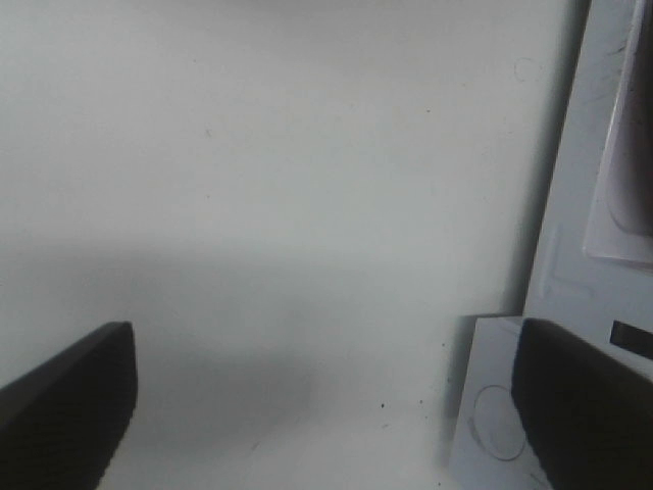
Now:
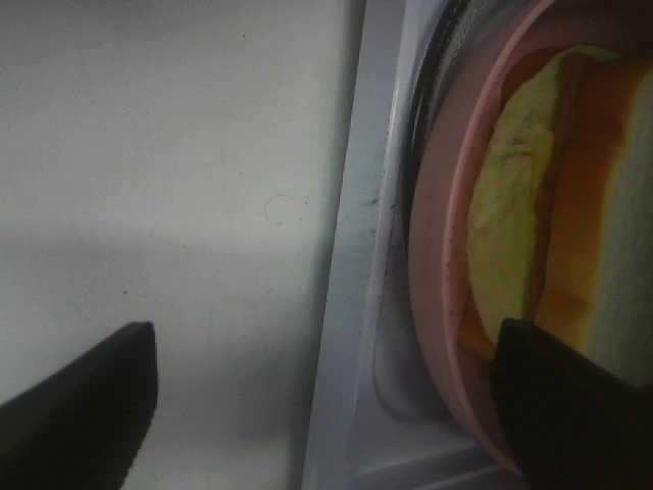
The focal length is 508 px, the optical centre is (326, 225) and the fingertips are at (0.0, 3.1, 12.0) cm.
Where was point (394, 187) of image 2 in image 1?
[638, 36]
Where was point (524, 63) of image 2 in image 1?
out of view
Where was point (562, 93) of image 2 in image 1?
out of view
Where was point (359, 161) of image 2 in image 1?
[604, 24]
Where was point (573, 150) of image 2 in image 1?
out of view
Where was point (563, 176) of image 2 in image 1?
out of view
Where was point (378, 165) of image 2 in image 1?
[625, 22]
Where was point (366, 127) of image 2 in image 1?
out of view
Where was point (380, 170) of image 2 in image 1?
[628, 25]
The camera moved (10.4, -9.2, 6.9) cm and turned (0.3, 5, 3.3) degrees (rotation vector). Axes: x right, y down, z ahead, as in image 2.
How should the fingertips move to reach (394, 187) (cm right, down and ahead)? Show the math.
In image 1: (638, 36)
Lens distortion: small
Without the rotation = (638, 36) rotated by (-0.3, -5, -3.3) degrees = (569, 32)
Parallax in x = 569 - 394 = 175 px
Pixels from centre = 569 - 326 = 243 px
Depth = (focal length * move right - pixels from centre * move ahead) / parallax = (508 * 10.4 - 243 * 6.9) / 175 = (5283.2 - 1676.7) / 175 = 3606.5 / 175 = 20.6 cm
Right of the camera = (x - centre x) * depth / focal length = (394 - 326) * 20.6 / 508 = 2.8 cm
Down from the camera = (y - centre y) * depth / focal length = (187 - 225) * 20.6 / 508 = -1.5 cm
From the fingertips = (right, down, depth) - fingertips = (2.8, -1.5, 20.6) - (0.0, 3.1, 12.0) = (2.8, -4.6, 8.6) cm
Would the fingertips close on that exact spot? no
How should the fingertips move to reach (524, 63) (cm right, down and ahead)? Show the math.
In image 1: out of view, so can't triangulate
Depth by eye ~ 21.7 cm
Right of the camera = (x - centre x) * depth / focal length = (524 - 326) * 21.7 / 508 = 8.5 cm
Down from the camera = (y - centre y) * depth / focal length = (63 - 225) * 21.7 / 508 = -6.9 cm
From the fingertips = (right, down, depth) - fingertips = (8.5, -6.9, 21.7) - (0.0, 3.1, 12.0) = (8.5, -10.0, 9.7) cm
Would the fingertips close on that exact spot? no
